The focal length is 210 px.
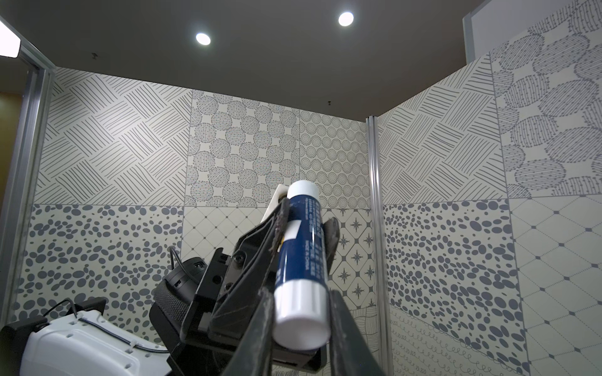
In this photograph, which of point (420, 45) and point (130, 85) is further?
point (420, 45)

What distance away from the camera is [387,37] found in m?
1.943

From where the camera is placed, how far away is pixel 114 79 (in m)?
0.581

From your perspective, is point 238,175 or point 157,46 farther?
point 157,46

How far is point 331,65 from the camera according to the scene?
2.275m

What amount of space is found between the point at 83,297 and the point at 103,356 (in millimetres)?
433

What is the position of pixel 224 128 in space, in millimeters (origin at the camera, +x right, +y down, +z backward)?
(-233, -162, -662)

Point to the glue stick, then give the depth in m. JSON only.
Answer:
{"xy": [301, 247], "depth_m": 0.099}

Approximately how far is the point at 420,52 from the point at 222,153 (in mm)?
2339

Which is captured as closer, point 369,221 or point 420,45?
point 369,221

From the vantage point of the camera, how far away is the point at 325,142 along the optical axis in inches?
31.17

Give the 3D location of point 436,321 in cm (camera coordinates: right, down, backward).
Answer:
(40.0, 37.0, -60.6)

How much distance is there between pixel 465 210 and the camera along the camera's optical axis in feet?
1.795

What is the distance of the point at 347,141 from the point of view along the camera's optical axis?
832 millimetres

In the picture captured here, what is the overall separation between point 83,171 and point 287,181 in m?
0.544

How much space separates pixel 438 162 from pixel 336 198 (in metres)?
0.334

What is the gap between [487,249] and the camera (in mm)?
500

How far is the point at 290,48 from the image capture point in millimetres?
2060
